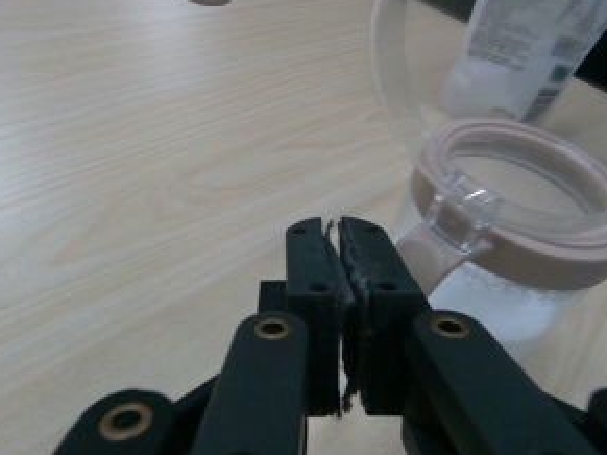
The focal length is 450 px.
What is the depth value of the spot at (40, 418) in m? Around 0.170 m
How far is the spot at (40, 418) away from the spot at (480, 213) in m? Around 0.174 m
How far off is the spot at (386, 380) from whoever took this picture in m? Around 0.082 m
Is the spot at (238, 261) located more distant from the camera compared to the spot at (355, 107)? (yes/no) No
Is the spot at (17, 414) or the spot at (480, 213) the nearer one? The spot at (480, 213)
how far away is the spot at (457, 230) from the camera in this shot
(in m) Around 0.137 m
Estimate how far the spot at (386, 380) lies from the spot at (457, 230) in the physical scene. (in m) Around 0.069 m
